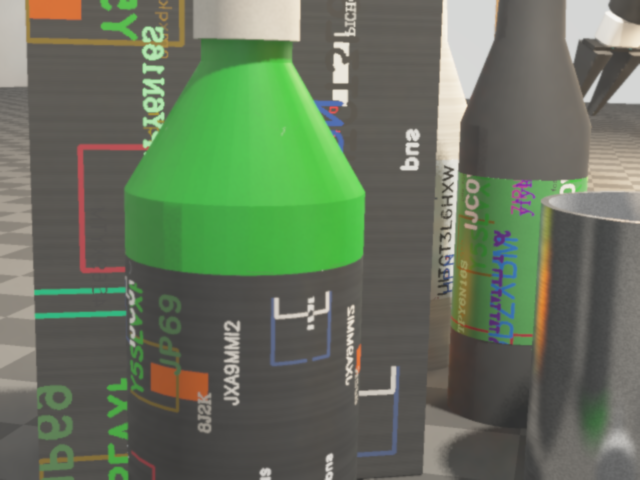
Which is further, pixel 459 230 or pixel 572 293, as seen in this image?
pixel 459 230

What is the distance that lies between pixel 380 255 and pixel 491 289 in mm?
89

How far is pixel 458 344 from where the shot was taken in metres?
0.466

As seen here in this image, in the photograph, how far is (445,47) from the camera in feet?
1.716

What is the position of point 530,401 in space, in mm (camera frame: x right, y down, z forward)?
(81, 63, 381)

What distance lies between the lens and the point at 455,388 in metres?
0.471

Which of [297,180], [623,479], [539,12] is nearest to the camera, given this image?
[297,180]

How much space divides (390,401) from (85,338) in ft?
0.397

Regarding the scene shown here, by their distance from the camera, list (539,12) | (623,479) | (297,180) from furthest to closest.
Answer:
(539,12) → (623,479) → (297,180)

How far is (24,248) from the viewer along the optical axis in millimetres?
850

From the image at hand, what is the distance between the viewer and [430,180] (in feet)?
1.240

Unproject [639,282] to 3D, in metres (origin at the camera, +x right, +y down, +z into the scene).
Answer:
(0.107, 0.014, 0.329)

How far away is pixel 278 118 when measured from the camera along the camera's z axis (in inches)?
10.43

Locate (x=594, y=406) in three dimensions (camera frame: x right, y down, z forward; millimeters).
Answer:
(96, 58, 345)

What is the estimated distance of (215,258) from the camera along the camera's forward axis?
256 mm

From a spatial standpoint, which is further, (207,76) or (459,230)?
(459,230)

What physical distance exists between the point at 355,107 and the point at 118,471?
164 millimetres

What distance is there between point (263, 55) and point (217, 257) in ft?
0.189

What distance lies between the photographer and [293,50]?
35.8 cm

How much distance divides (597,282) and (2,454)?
251mm

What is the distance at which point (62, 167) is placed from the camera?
34.8 centimetres

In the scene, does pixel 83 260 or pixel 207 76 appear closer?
pixel 207 76

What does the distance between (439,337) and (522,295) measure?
0.328 ft
